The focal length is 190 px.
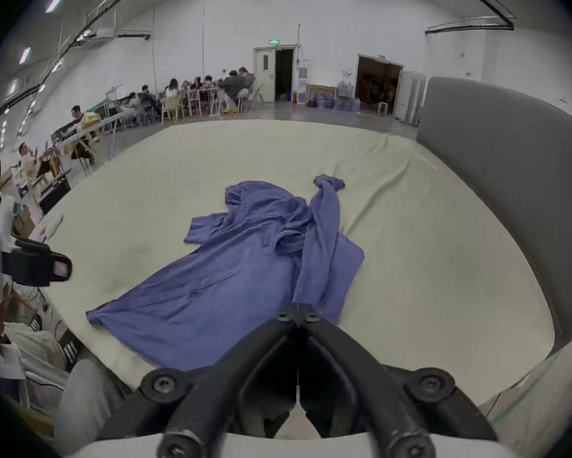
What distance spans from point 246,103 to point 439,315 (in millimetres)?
5733

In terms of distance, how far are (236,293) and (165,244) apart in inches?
7.88

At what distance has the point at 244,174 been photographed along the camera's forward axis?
0.574 meters

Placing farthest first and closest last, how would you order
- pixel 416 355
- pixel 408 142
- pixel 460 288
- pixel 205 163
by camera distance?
1. pixel 408 142
2. pixel 205 163
3. pixel 460 288
4. pixel 416 355

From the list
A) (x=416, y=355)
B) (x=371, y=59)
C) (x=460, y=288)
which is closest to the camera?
(x=416, y=355)

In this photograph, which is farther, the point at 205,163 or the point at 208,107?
the point at 208,107

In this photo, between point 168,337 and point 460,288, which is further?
point 460,288

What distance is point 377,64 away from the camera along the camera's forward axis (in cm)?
444.1

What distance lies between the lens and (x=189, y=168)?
24.36 inches

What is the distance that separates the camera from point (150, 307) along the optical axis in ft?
0.836

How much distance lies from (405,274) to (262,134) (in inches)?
35.40

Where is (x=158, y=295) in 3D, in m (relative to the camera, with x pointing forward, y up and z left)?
(0.273, -0.115, 0.218)

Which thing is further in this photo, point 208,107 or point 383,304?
point 208,107

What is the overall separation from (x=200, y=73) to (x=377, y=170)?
7.841 meters

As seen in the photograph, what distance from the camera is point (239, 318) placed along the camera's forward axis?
0.257 m

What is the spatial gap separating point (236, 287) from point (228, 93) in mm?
4985

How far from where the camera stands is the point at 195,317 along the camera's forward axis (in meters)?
0.254

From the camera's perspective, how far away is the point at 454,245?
1.148 feet

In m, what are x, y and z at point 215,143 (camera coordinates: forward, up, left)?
(0.819, 0.398, 0.339)

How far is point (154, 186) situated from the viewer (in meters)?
0.538

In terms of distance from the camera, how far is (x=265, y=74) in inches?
204.99

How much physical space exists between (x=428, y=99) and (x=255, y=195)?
50.79 inches

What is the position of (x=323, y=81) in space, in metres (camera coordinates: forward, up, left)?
(5.088, 4.879, -1.185)
